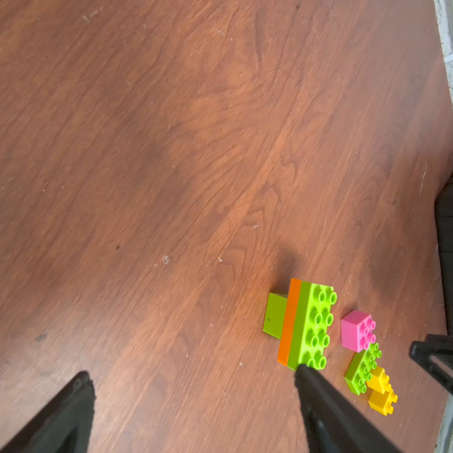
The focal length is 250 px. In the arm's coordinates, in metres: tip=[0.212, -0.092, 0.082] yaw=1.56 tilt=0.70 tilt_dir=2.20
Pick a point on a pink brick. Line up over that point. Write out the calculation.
Pink brick: pixel (356, 324)
Where the gripper would land: (129, 312)
Error right in the image: about 0.247 m
Error up in the image: about -0.057 m
Image right, in the arm's axes = (cos(yaw), sin(yaw)) = (cos(1.56), sin(1.56)) = (0.011, 1.000)
Image up, in the arm's axes = (-sin(yaw), cos(yaw)) = (-1.000, 0.011)
Move = error right * image right + error up * image up = 0.247 * (0.011, 1.000) + (-0.057) * (-1.000, 0.011) = (0.060, 0.246) m
Target = tip + move = (0.212, -0.092) + (0.060, 0.246) = (0.272, 0.154) m
Length of the move = sqrt(0.060^2 + 0.246^2) = 0.253 m
Lined up before the move (within 0.02 m)? 0.253 >= 0.02, so no
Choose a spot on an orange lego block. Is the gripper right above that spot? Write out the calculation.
Orange lego block: pixel (295, 284)
Where the gripper would land: (129, 312)
Error right in the image: about 0.128 m
Error up in the image: about 0.004 m
Image right, in the arm's axes = (cos(yaw), sin(yaw)) = (cos(1.56), sin(1.56)) = (0.011, 1.000)
Image up, in the arm's axes = (-sin(yaw), cos(yaw)) = (-1.000, 0.011)
Move = error right * image right + error up * image up = 0.128 * (0.011, 1.000) + 0.004 * (-1.000, 0.011) = (-0.003, 0.128) m
Target = tip + move = (0.212, -0.092) + (-0.003, 0.128) = (0.209, 0.036) m
Length of the move = sqrt((-0.003)^2 + 0.128^2) = 0.128 m
Lined up (within 0.02 m)? 0.128 >= 0.02, so no
